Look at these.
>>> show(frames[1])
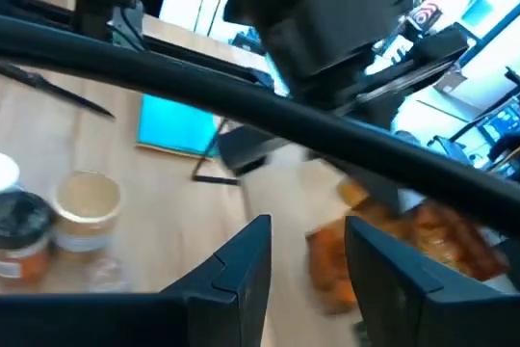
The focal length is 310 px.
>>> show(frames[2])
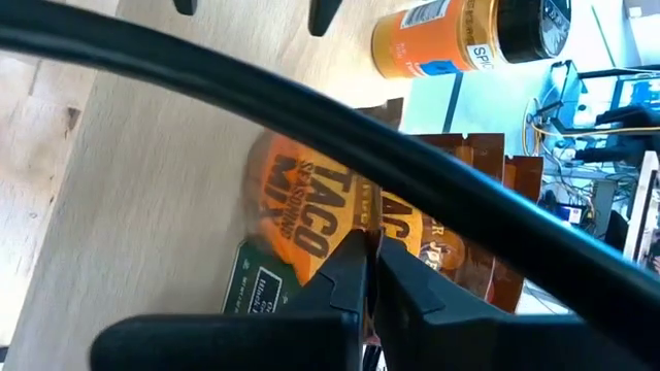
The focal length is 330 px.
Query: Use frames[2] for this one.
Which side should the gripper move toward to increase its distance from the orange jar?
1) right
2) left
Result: 2
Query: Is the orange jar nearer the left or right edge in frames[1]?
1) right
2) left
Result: 2
